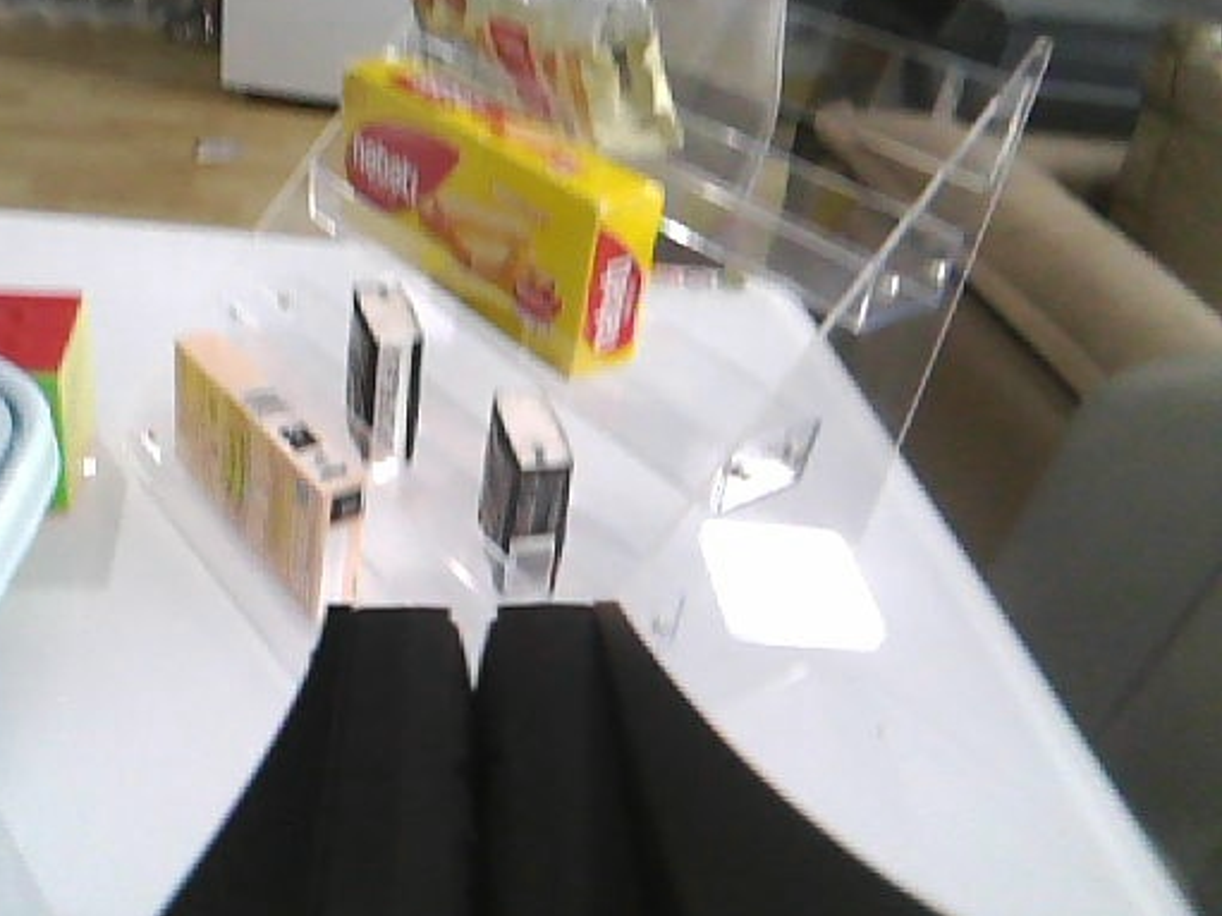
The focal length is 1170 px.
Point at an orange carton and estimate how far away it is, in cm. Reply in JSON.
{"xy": [520, 218], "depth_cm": 50.3}
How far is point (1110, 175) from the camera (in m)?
1.595
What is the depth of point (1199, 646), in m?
0.841
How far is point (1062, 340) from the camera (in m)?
1.175
